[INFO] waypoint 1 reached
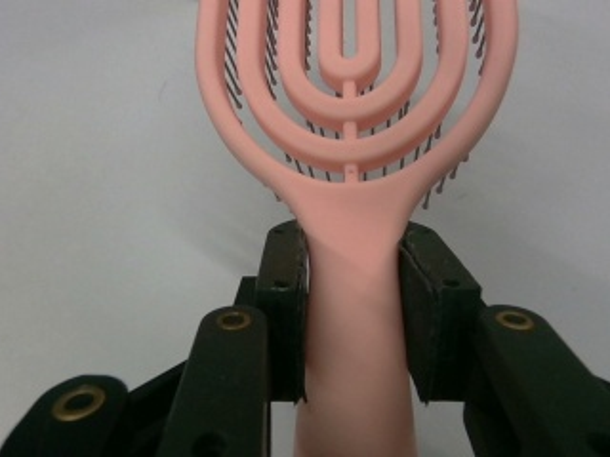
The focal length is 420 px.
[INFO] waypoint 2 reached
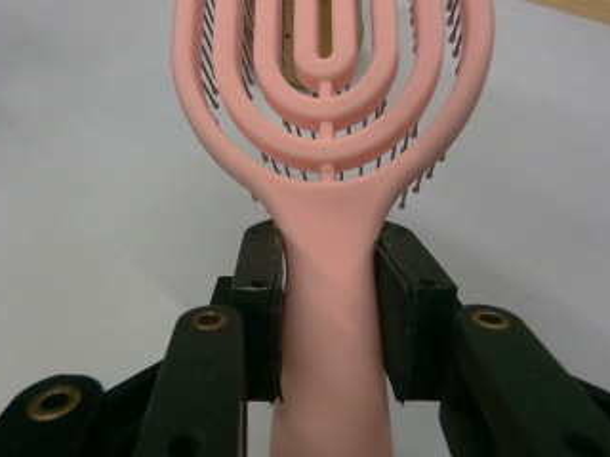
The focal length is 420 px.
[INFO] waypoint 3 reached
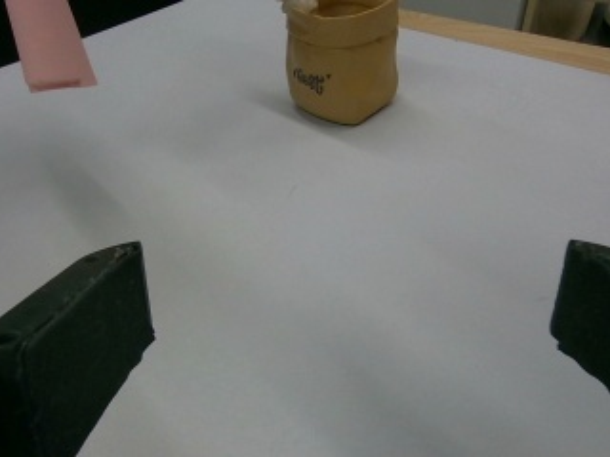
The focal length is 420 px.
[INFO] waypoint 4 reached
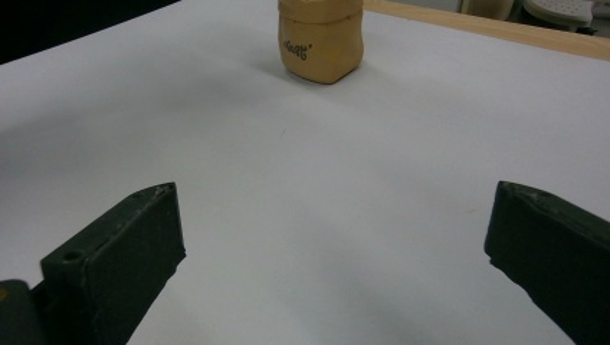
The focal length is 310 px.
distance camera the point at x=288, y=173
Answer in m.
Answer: About 0.223m.
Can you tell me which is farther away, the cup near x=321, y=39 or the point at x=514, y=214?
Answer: The cup near x=321, y=39 is further.
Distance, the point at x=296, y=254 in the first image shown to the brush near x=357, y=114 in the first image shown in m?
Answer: I'd say 0.032m.
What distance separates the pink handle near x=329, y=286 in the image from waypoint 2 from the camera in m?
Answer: 0.084m from the camera.
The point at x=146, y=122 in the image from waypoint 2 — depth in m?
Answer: Roughly 0.266m.
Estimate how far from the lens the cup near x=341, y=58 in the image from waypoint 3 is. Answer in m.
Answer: 0.268m, roughly.
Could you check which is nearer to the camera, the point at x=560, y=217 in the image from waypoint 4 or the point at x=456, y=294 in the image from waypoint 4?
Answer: The point at x=560, y=217 in the image from waypoint 4 is the nearer one.
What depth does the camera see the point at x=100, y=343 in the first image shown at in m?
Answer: Close to 0.152m.
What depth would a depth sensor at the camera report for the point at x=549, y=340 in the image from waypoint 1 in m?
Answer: 0.063m from the camera.
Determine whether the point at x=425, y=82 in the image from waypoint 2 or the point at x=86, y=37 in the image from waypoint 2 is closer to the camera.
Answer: The closer one is the point at x=425, y=82 in the image from waypoint 2.
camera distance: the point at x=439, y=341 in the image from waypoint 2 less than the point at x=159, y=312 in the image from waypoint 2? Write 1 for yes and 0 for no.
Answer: 1
